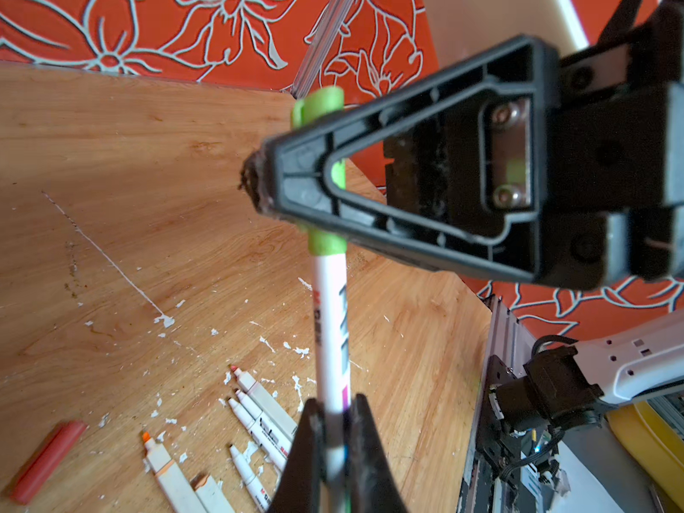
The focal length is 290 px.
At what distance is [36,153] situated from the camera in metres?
0.284

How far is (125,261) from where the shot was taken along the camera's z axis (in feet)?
0.910

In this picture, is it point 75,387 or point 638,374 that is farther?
point 638,374

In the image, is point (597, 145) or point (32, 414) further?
point (32, 414)

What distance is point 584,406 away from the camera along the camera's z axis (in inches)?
14.61

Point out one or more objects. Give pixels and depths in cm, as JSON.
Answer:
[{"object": "green cap", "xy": [325, 244], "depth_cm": 7.8}, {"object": "paint flecks", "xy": [165, 319], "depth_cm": 27.0}, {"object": "red cap", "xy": [47, 462], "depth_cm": 17.8}, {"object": "pen", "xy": [329, 338], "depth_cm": 8.2}]

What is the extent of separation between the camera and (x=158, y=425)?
0.742 ft

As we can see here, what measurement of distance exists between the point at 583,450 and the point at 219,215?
73.6 cm

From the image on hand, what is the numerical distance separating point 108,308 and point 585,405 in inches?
21.02

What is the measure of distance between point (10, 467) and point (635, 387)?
1.839 feet

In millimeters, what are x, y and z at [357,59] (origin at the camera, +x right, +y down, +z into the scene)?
(37, -457, 701)

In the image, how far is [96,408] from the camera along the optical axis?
21.1cm

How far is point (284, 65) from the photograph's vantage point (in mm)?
697

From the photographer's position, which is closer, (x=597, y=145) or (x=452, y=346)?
(x=597, y=145)

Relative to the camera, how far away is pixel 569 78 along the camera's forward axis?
88mm

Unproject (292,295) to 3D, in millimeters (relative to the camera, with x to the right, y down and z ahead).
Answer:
(-64, 46, 373)

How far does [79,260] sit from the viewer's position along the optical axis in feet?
0.838

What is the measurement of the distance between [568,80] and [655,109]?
0.073 ft
